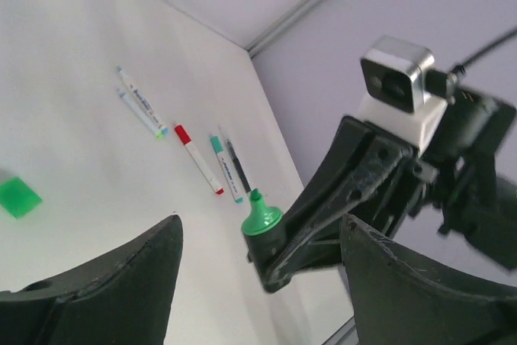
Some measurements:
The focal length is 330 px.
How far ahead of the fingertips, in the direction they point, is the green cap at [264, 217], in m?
0.024 metres
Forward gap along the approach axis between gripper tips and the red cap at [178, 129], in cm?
29.9 centimetres
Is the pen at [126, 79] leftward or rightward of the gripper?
left
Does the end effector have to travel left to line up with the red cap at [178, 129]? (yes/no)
yes
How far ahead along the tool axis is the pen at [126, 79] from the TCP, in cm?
32.4 centimetres
